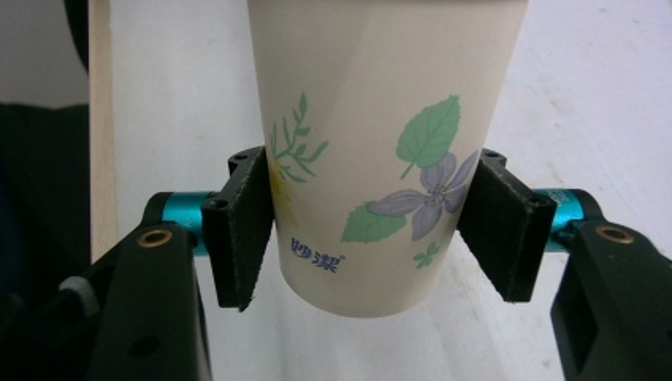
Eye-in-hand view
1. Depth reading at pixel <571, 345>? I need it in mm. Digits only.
68
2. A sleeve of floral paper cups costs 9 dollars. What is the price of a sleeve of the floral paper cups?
A sleeve costs 9 dollars.
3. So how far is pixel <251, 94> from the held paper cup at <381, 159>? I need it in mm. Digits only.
164
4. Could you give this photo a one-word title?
Grip
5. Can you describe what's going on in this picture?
A gripper with two black padded jaws is holding a pale paper cup decorated with flowers and green leaves. Turquoise parts are visible on both sides of the gripper, and a whitish surface lies behind the cup. Something dark is in the background at the left.
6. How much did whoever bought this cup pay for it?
Can't tell from the photo.
